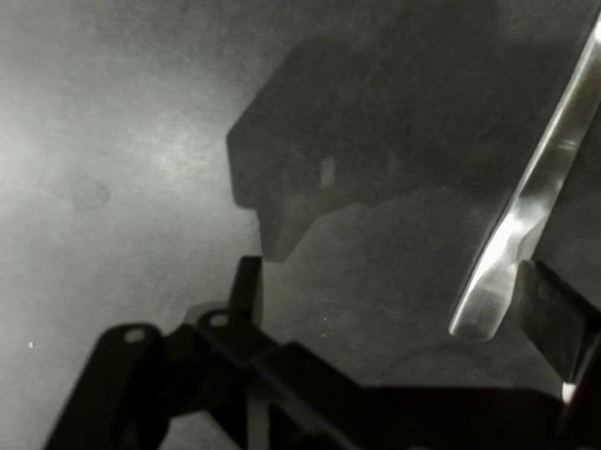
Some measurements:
Q: Give me the range from the camera to the spot at pixel (316, 45). (in centimetres)
A: 13.7cm.
Q: Of the two, the dark counter located at (61, 250) and the thin metal utensil located at (555, 150), which one is farther back?
A: The dark counter.
Q: Work out how far the spot at pixel (554, 80) is from the camera's viewpoint. (in centimetres)
A: 13.8cm.
Q: Depth reading at the spot at pixel (7, 175)? (in centimetres)
A: 16.3cm.
Q: What's the camera depth reading for the spot at pixel (180, 85)? (in centimetres)
A: 14.5cm.
Q: Tell me if the spot at pixel (412, 380) is nearer to the camera than 10cm. Reply YES or NO.
A: NO.
Q: Has the spot at pixel (248, 75) got more than 30cm of space between it and the camera? Reply YES or NO.
A: NO.
